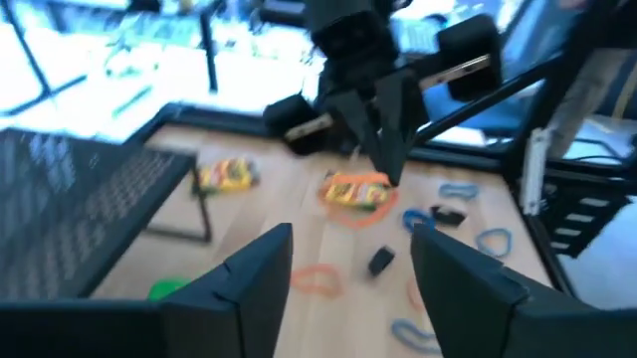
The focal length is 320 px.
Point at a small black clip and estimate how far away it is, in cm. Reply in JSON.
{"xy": [448, 217], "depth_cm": 52.3}
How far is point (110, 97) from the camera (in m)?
2.487
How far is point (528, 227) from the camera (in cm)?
54.1
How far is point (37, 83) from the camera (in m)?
2.477
